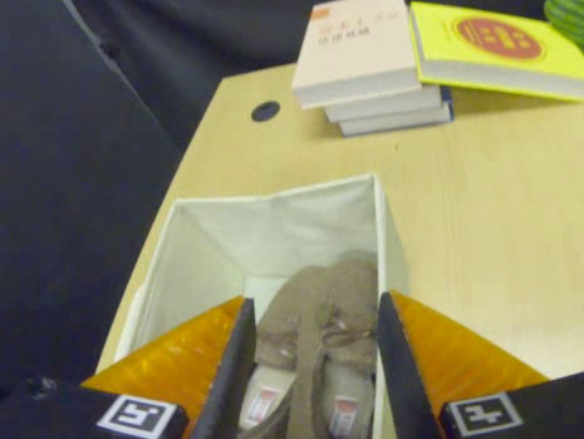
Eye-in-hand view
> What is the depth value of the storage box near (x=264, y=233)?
38.5 centimeters
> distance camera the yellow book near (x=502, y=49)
43.6 centimeters
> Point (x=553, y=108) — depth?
43.8 centimeters
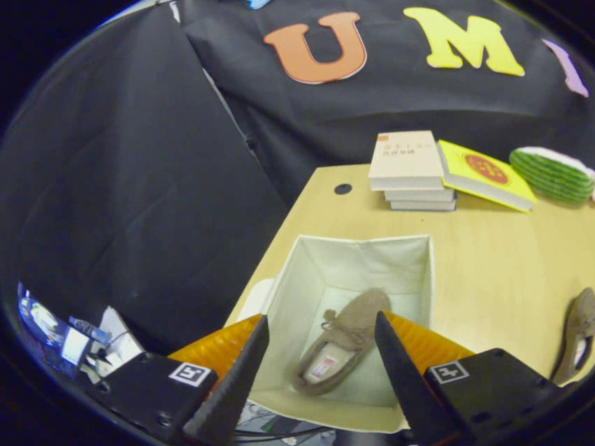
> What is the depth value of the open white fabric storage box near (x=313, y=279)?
37.4 centimeters
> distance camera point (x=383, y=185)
45.6 centimeters
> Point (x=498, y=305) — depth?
24.7 centimeters
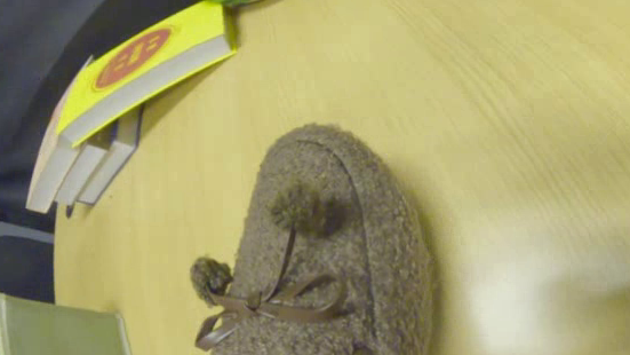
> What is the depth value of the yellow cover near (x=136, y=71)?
45.8 centimeters
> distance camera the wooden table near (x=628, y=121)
15.7 centimeters
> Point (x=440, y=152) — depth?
22.2 centimeters
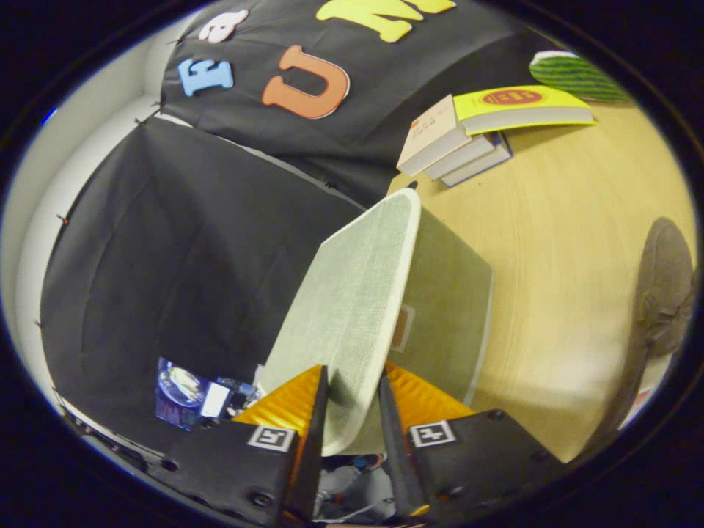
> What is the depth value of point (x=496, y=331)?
23.9 centimeters
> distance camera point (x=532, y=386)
15.9 centimeters
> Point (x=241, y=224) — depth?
88.6 centimeters
